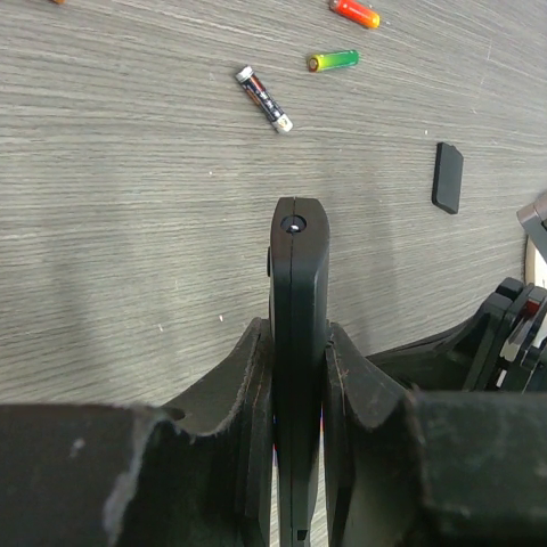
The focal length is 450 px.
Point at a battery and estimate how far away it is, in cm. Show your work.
Pixel: (246, 79)
Endpoints: (242, 70), (287, 132)
Size in the image = √((287 - 242)² + (132 - 70)²) = 77 px
Actual size ≈ 4.2 cm
Distance = focal length × actual size / size in the image = 450 × 4.2 / 77 = 24.5 cm
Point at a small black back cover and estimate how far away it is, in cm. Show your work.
Pixel: (449, 160)
Endpoints: (444, 210), (451, 144)
Size in the image = √((451 - 444)² + (210 - 144)²) = 66 px
Actual size ≈ 6.1 cm
Distance = focal length × actual size / size in the image = 450 × 6.1 / 66 = 41.6 cm
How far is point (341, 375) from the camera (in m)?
0.094
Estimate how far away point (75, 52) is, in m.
0.193
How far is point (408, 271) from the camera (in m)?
0.362
